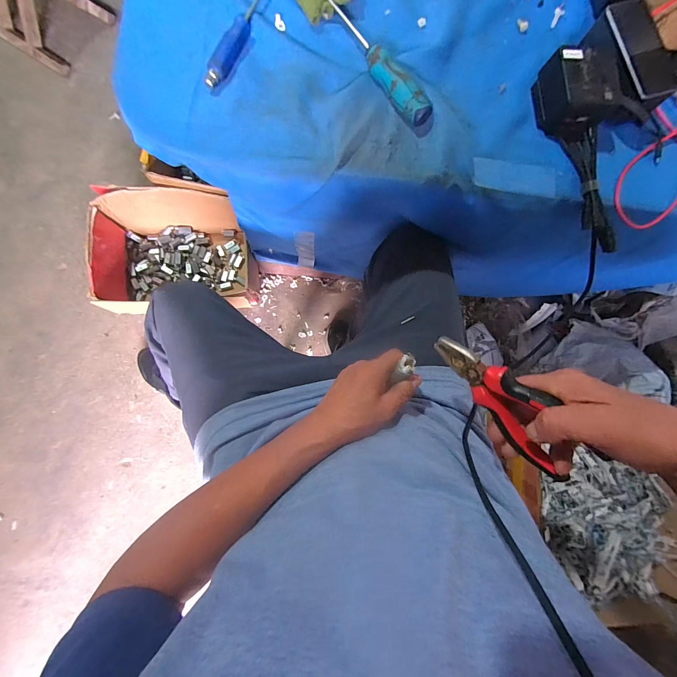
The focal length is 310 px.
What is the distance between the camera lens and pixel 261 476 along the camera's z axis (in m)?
0.295

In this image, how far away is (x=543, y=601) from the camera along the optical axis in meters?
0.184

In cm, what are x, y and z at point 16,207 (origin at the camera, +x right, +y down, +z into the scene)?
(-95.9, -39.1, 91.0)

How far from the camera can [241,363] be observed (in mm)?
418

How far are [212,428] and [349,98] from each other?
0.443 meters

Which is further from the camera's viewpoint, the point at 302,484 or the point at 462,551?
the point at 302,484

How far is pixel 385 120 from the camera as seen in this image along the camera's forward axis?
0.374 metres

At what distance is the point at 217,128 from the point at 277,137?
6.8 cm

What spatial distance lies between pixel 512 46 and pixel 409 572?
614 millimetres

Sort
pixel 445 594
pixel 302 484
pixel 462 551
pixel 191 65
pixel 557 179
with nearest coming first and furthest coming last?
pixel 445 594
pixel 462 551
pixel 302 484
pixel 191 65
pixel 557 179

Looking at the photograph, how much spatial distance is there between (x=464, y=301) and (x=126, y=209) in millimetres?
1058

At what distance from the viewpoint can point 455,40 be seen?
392mm

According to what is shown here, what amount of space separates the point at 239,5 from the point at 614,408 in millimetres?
569

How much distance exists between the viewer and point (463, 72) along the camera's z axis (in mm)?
391

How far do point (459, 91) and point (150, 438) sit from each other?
1.034 meters

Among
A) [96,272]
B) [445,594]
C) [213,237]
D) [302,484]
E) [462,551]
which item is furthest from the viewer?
[213,237]

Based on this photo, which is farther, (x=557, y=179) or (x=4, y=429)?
(x=4, y=429)

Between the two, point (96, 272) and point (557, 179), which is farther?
point (96, 272)

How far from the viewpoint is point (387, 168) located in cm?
37.0

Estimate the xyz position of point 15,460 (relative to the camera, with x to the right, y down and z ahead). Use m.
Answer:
(-0.913, 0.345, 0.861)

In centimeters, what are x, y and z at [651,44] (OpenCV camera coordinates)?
(37.9, -35.6, 37.0)

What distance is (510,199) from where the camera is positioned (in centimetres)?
40.2

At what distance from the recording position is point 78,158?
0.976 metres
